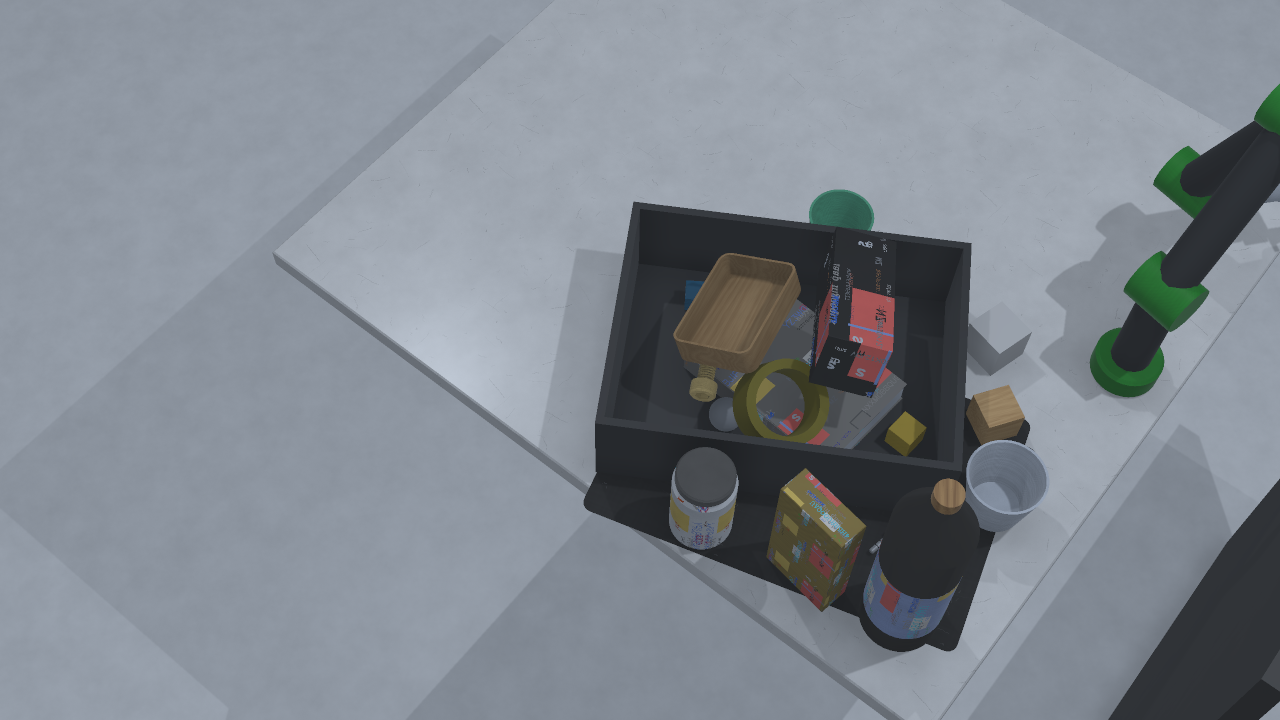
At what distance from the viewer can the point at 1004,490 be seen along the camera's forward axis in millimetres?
1841

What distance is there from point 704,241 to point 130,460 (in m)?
1.389

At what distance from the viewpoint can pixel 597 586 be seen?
2746mm

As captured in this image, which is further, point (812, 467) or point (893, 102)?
point (893, 102)

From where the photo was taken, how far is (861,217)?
6.435 ft

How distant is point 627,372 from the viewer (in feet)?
6.275

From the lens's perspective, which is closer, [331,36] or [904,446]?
[904,446]

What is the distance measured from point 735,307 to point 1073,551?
1200 mm

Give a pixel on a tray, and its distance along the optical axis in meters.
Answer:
(737, 312), 1.855 meters

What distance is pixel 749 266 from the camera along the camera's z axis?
1.878m

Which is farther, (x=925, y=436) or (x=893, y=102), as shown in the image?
(x=893, y=102)

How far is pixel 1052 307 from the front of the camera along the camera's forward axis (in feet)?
6.469

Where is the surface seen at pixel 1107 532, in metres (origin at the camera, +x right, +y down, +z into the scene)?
(0.821, 0.303, 2.811)

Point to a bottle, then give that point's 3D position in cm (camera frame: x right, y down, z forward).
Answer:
(918,566), at (27.0, 20.0, 154.9)

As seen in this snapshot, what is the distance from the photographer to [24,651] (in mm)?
2672

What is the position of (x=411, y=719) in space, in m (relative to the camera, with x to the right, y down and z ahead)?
(-0.375, 0.590, 2.624)

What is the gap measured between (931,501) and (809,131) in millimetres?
737

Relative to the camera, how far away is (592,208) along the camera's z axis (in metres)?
2.036

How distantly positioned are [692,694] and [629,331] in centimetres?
92.9
